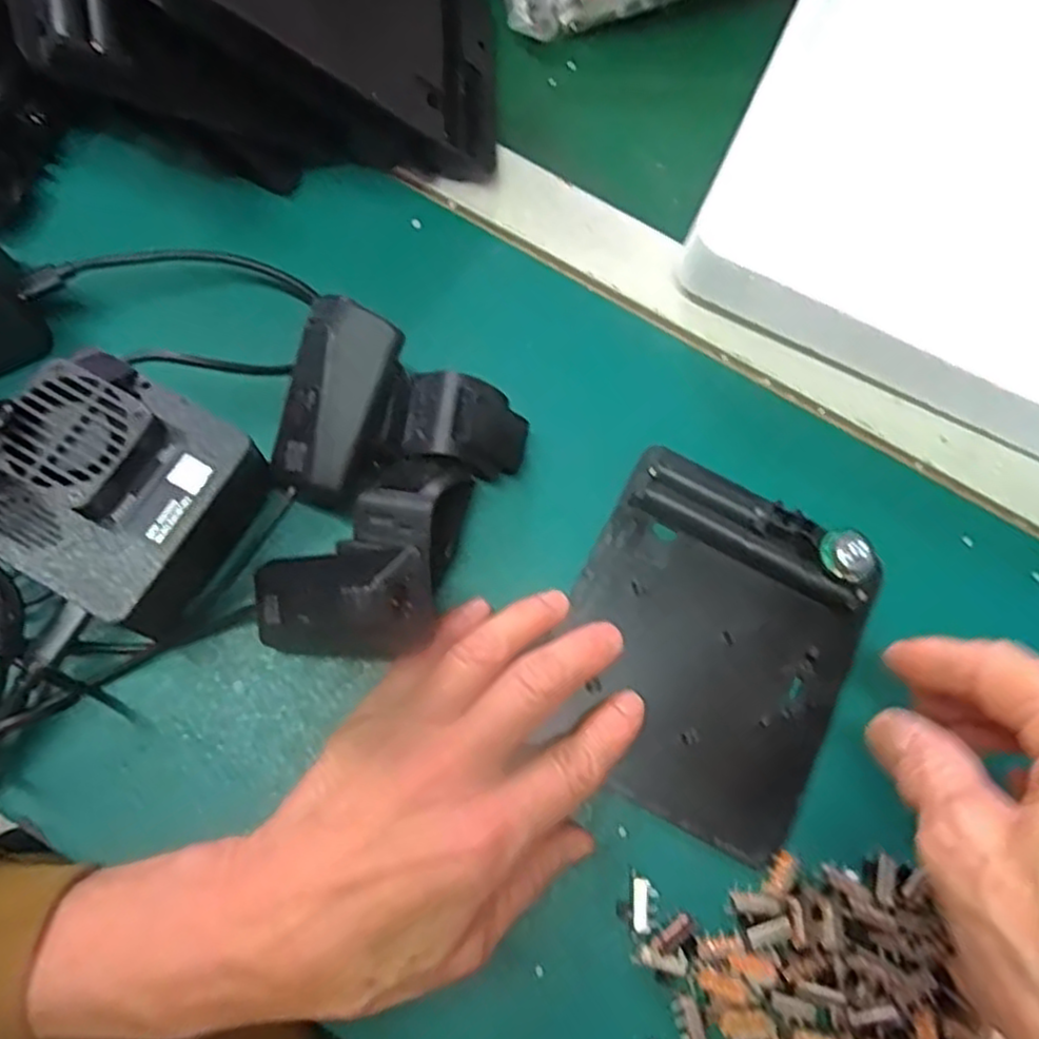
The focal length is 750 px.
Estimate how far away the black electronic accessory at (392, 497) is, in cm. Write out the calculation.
Edges: (364, 307), (281, 653)
Physical span ≈ 12.6 cm
Span in the image = sqrt((364 - 281)^2 + (653 - 307)^2) = 356 px
Distance = focal length * physical span / span in the image = 750 * 12.6 / 356 = 26.5 cm
